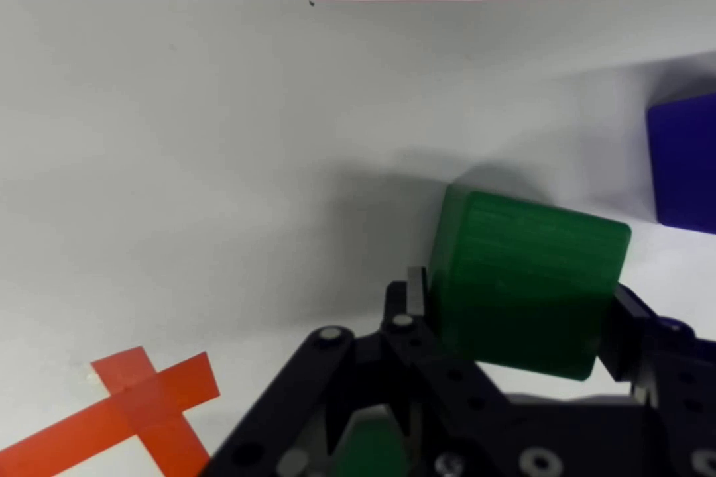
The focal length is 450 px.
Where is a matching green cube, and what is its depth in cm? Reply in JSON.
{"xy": [372, 447], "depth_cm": 16.3}
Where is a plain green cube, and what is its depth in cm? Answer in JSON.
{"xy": [537, 258], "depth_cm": 13.6}
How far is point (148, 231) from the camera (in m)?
0.162
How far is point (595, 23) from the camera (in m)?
0.177
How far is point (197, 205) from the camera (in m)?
0.164
